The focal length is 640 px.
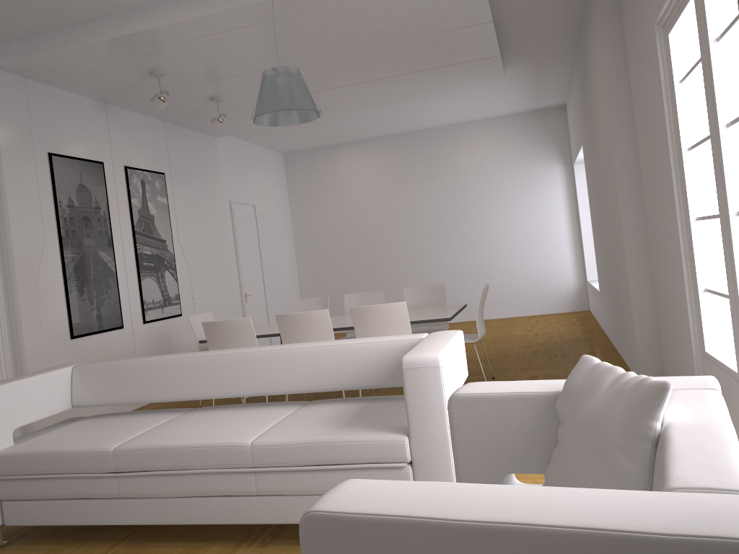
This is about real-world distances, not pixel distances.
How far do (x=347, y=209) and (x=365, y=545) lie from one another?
10.9 metres

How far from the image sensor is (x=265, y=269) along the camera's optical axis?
10.8 meters

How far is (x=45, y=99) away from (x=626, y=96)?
5.25m

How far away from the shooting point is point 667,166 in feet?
13.5

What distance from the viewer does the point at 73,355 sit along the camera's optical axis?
6053 millimetres

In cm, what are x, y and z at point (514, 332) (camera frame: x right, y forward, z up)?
(210, 929, -100)

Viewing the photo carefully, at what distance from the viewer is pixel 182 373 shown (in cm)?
376

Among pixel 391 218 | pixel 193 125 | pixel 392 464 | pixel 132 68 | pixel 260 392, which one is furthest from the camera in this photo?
pixel 391 218

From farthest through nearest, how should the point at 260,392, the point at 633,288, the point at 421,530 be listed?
1. the point at 633,288
2. the point at 260,392
3. the point at 421,530

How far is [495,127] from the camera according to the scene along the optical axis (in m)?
11.1

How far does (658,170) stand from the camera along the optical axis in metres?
4.43

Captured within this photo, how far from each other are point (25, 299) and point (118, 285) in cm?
128

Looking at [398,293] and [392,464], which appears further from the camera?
[398,293]

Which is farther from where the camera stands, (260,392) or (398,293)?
(398,293)

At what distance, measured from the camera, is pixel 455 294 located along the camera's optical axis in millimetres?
11430

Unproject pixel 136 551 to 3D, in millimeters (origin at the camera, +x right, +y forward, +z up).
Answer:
(-1144, 3144, -1415)

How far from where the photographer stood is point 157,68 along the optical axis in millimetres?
6033

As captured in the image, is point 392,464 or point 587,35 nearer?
point 392,464

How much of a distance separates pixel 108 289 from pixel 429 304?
340 centimetres

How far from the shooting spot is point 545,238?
36.1 ft

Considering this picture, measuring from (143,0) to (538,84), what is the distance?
5.91m

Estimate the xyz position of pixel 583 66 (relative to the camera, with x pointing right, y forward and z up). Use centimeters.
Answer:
(233, 695, 215)

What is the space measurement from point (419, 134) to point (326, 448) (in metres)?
9.25
